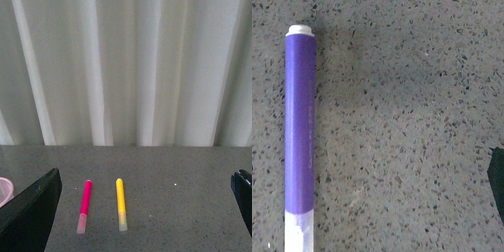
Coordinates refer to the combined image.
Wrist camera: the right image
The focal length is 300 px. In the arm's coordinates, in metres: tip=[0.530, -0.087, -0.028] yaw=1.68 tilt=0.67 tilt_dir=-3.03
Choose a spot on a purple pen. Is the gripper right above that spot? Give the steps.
Purple pen: at (300, 123)
Where the gripper would land: (355, 152)
Error right in the image: about -0.029 m
Error up in the image: about 0.014 m
Image right, in the arm's axes = (cos(yaw), sin(yaw)) = (cos(1.68), sin(1.68)) = (-0.109, 0.994)
Image up, in the arm's axes = (-sin(yaw), cos(yaw)) = (-0.994, -0.109)
Move = error right * image right + error up * image up = -0.029 * (-0.109, 0.994) + 0.014 * (-0.994, -0.109) = (-0.011, -0.030) m
Target = tip + move = (0.530, -0.087) + (-0.011, -0.030) = (0.519, -0.117) m
Length of the move = sqrt((-0.011)^2 + (-0.030)^2) = 0.032 m
Lined up (within 0.02 m)? 0.032 >= 0.02, so no
